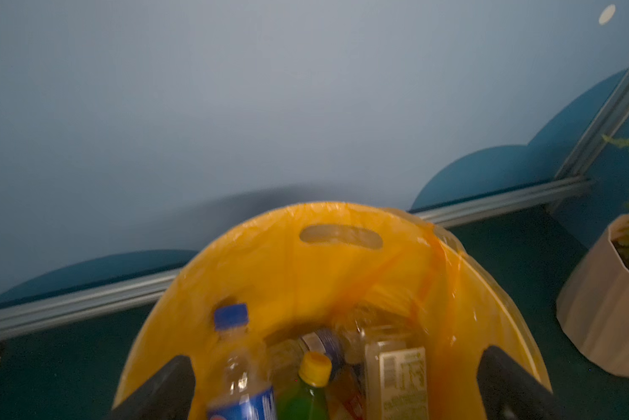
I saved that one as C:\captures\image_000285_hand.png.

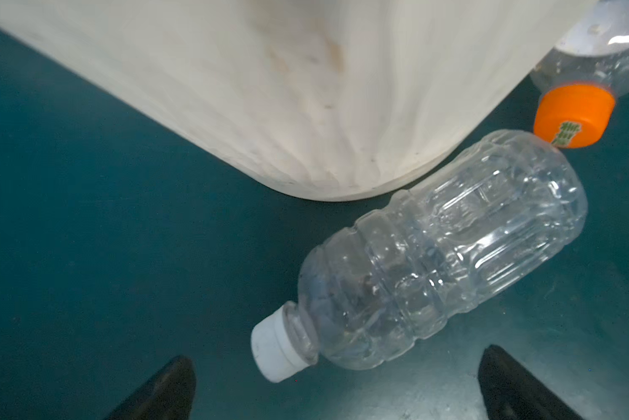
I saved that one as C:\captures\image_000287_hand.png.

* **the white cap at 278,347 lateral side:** Left.
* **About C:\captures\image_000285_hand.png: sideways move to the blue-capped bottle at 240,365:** Left: 8 centimeters.
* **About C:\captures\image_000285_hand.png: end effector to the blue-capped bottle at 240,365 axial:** 11 centimeters.
